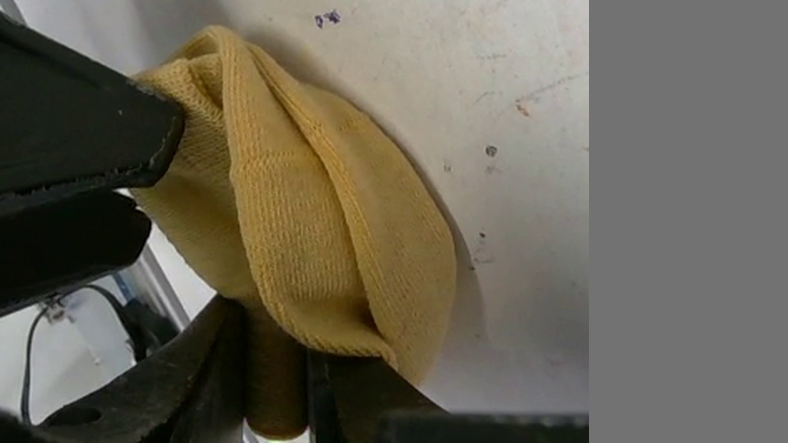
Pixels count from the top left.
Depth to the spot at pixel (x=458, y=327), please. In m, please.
0.119
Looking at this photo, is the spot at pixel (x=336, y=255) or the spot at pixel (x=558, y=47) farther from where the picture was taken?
spot at pixel (x=336, y=255)
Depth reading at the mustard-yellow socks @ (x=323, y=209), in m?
0.102
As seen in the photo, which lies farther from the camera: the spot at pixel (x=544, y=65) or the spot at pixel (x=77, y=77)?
spot at pixel (x=77, y=77)
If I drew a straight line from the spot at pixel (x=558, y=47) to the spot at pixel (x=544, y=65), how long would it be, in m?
0.003
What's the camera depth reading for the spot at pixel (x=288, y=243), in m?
0.100
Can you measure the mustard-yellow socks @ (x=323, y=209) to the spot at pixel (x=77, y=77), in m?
0.043
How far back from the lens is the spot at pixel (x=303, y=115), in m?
0.104
